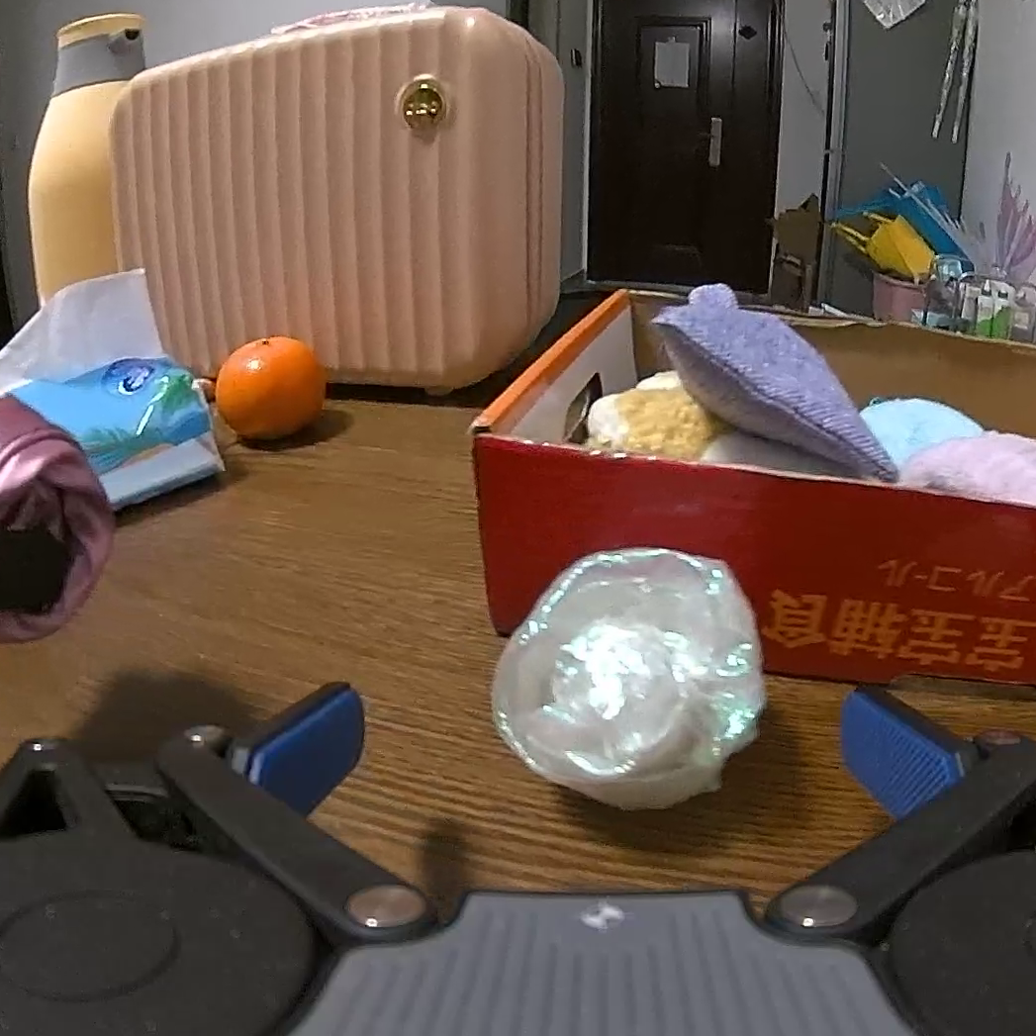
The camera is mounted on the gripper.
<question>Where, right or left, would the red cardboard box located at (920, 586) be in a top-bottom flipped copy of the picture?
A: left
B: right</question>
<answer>B</answer>
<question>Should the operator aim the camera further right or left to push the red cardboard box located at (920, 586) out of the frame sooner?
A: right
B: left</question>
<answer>B</answer>
